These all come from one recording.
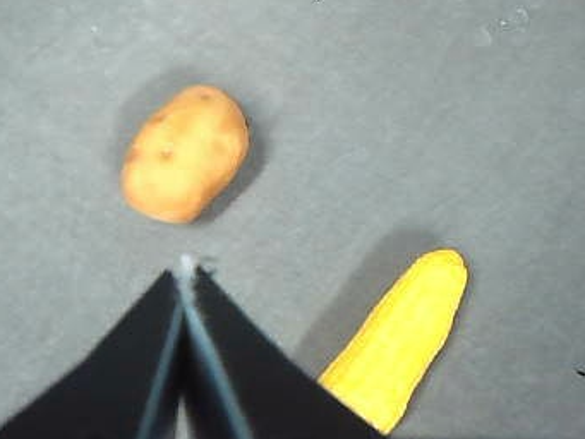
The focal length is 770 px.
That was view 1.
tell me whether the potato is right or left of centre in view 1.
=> left
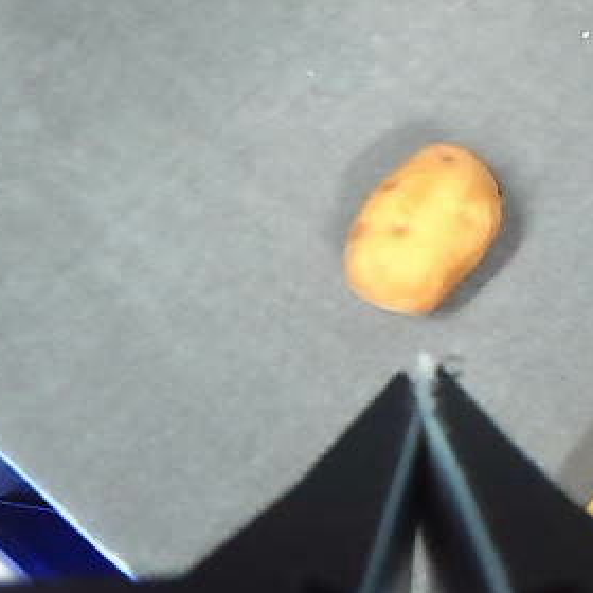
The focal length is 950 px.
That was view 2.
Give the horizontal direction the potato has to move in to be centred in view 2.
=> left
